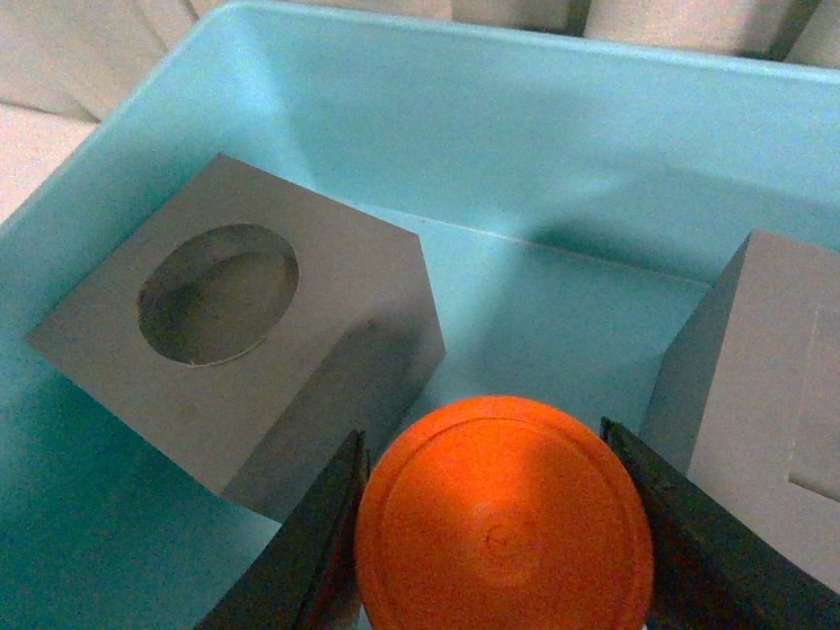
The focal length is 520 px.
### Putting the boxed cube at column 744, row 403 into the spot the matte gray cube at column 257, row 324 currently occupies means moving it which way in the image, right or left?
left

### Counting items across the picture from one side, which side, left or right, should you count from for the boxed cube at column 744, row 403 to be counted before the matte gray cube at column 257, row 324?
right

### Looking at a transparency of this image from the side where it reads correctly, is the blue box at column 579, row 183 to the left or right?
right

